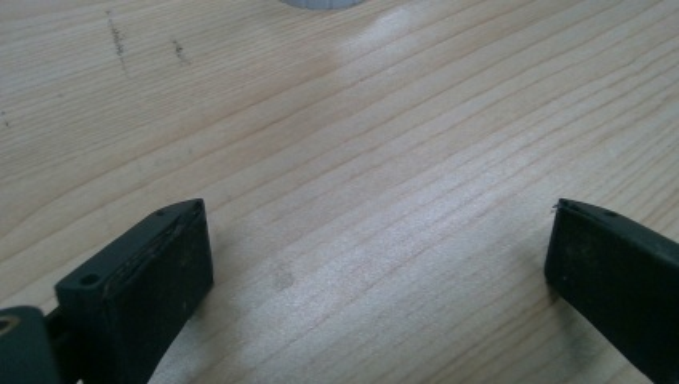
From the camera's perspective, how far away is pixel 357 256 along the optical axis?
0.098 metres

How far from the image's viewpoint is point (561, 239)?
0.080 metres

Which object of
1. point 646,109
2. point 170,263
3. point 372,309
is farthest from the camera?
point 646,109

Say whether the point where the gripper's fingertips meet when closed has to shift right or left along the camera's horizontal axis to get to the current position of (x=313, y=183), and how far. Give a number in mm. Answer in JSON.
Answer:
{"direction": "left", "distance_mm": 18}

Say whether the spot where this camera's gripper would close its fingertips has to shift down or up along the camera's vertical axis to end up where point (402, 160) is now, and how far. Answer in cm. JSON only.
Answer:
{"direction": "up", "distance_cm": 1.8}

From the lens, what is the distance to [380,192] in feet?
0.350

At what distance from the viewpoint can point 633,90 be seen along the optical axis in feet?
0.408

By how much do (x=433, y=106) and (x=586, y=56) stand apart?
0.067 m

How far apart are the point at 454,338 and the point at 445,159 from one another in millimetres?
54

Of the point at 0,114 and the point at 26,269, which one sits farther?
the point at 0,114

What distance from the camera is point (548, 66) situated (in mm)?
130

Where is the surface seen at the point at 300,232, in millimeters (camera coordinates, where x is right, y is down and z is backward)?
(-11, 12, -101)

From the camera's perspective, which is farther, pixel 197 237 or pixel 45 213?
pixel 45 213

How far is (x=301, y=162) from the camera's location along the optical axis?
0.112 m

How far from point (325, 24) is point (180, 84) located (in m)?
0.062

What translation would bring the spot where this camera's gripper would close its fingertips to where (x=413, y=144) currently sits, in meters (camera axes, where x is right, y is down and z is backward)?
(0.015, -0.023, -0.001)

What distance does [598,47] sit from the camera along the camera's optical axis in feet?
0.441

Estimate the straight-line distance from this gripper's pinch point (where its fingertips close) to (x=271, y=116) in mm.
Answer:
48

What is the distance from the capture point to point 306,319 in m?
0.091

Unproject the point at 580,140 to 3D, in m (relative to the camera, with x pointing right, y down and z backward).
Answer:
(0.080, -0.017, -0.115)

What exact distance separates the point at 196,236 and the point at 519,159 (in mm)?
98

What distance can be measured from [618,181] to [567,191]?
1.7 cm

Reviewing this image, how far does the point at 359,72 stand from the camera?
0.424 feet

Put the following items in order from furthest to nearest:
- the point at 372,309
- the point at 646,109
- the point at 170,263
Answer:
the point at 646,109
the point at 372,309
the point at 170,263

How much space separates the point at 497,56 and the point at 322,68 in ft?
0.220

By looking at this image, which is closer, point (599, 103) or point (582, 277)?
point (582, 277)

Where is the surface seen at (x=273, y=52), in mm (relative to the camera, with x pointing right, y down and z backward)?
(-26, -55, -134)
